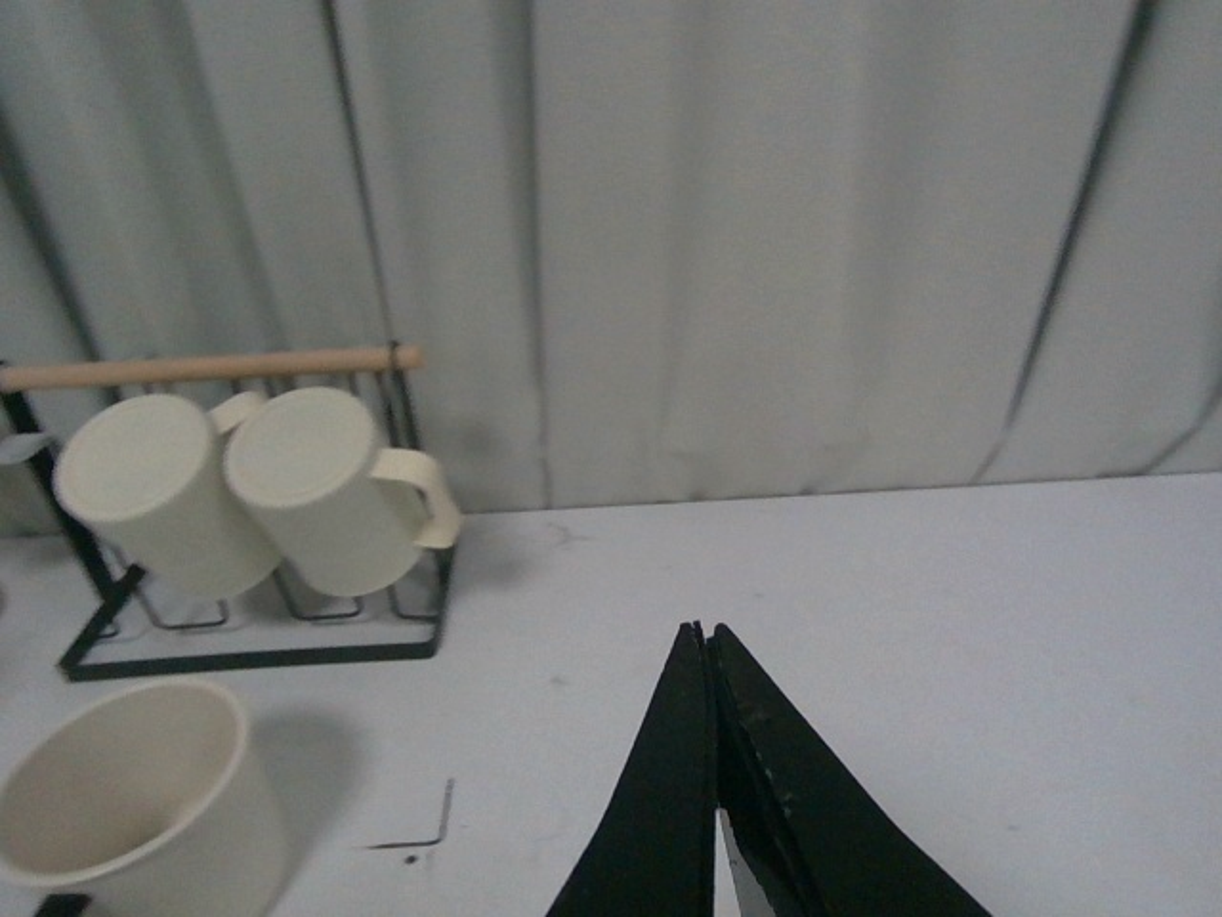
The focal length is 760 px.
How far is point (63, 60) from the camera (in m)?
0.367
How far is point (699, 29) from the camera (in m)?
0.387
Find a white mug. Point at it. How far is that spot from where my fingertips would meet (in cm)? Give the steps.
Where the fingertips would meet: at (671, 638), depth ≈ 10.0 cm
White mug: at (138, 472), depth ≈ 36.3 cm
Forward = object depth − fingertip depth = 36.3 − 10.0 = 26.3 cm
Right of the fingertips ≈ -23.6 cm
Down from the fingertips ≈ -2.0 cm
Distance = √(forward² + right² + down²) = √(26.3² + (-23.6)² + (-2.0)²) = 35.4 cm
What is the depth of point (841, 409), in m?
0.545
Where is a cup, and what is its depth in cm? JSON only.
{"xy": [350, 507], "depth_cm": 36.9}
